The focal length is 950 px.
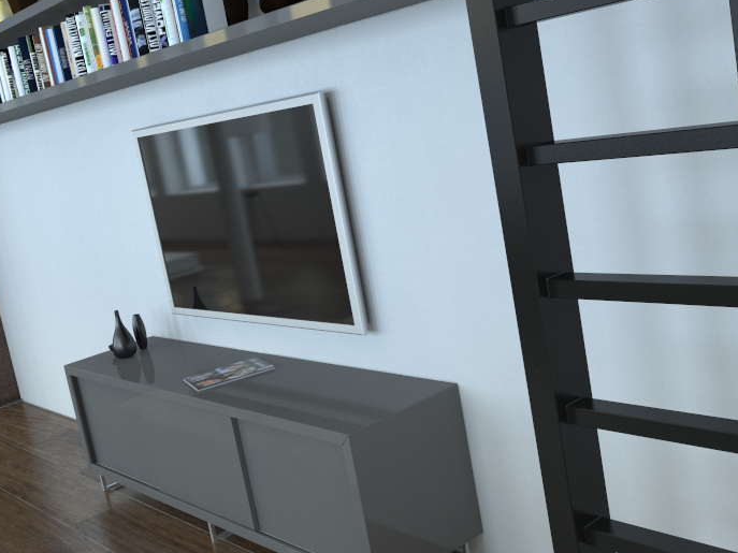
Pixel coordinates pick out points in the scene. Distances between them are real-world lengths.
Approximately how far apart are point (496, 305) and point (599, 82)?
734 mm

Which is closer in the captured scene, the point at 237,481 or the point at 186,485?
the point at 237,481

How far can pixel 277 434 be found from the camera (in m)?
3.04

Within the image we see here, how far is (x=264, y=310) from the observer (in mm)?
3570

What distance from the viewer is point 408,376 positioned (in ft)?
10.3

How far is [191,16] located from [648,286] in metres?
1.79

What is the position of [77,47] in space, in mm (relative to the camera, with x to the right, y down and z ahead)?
(-1096, -861, 3536)

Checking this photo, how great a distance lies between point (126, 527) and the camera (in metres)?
3.84

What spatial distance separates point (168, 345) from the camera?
13.9 feet

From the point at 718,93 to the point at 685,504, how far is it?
1032 millimetres

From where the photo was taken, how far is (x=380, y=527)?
2.77 m

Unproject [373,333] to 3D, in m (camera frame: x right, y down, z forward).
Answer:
(0.01, 0.19, 3.21)

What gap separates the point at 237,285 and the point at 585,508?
77.1 inches

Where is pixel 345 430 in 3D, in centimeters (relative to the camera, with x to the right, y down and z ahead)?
(-7, 44, 273)

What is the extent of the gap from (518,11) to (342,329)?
5.32 feet

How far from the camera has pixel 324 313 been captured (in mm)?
3287

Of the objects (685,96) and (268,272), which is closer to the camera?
(685,96)

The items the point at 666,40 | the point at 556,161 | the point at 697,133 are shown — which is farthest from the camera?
the point at 666,40

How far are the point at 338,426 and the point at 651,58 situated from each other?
132 cm

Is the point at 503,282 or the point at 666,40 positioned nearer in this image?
the point at 666,40

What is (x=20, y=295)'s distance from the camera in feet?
18.7

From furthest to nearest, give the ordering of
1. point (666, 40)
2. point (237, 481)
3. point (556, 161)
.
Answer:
point (237, 481)
point (666, 40)
point (556, 161)

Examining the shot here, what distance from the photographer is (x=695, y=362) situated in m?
2.31
